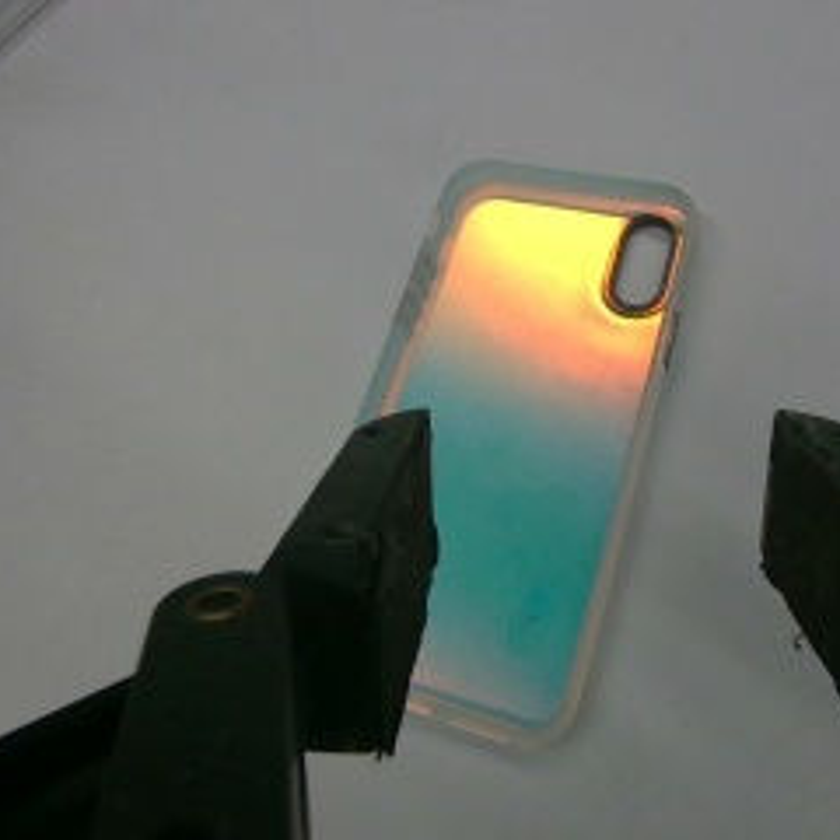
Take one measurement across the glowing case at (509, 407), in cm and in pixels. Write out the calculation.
Actual span: about 15.2 cm
Endpoints: (431, 716), (569, 174)
Apparent span = sqrt((569 - 431)^2 + (716 - 174)^2) = 559 px
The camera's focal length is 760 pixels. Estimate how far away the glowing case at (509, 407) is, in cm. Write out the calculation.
Depth = focal length * actual span / apparent span = 760 * 15.2 / 559 = 20.7 cm
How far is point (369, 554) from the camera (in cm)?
7.1
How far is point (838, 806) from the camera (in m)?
0.161
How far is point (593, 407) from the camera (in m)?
0.198
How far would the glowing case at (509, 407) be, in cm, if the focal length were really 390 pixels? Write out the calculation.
Depth = focal length * actual span / apparent span = 390 * 15.2 / 559 = 10.6 cm
